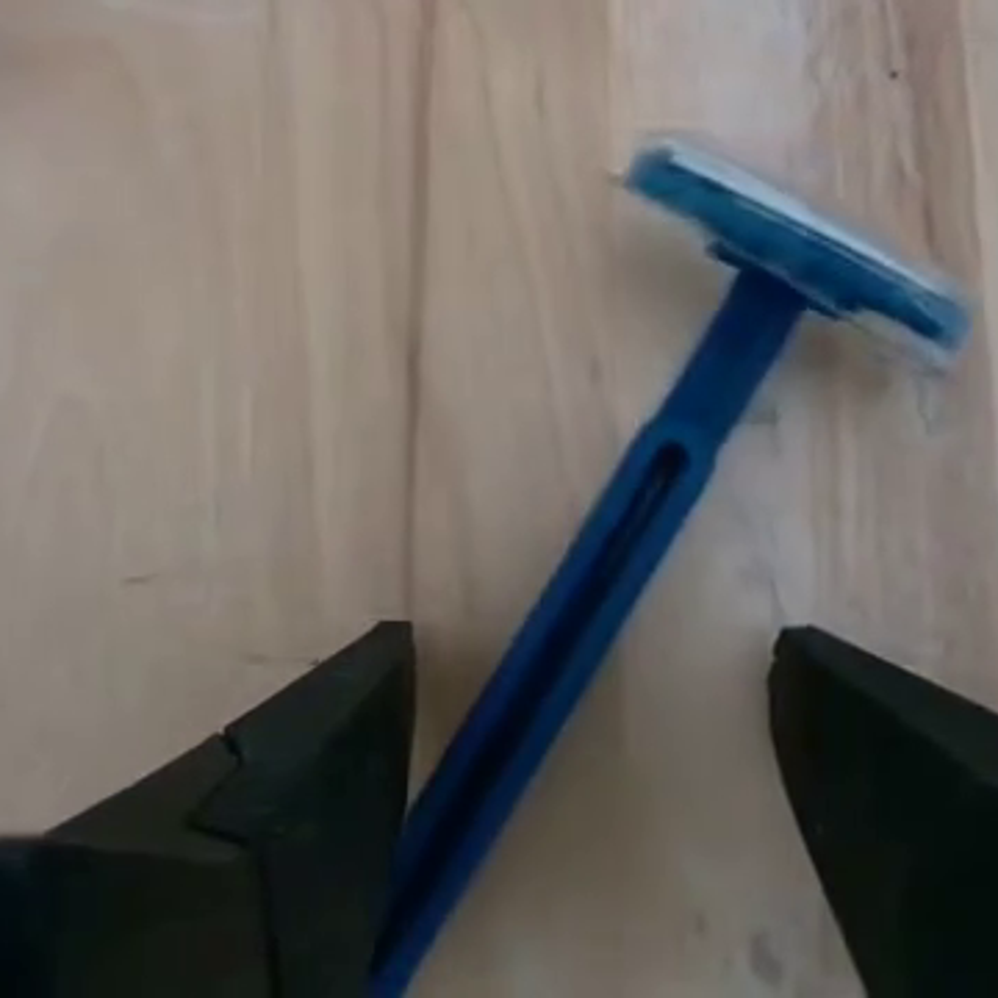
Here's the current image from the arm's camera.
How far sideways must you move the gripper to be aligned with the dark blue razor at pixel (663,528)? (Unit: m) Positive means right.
0.009

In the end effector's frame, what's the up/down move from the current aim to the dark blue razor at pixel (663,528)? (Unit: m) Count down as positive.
-0.015

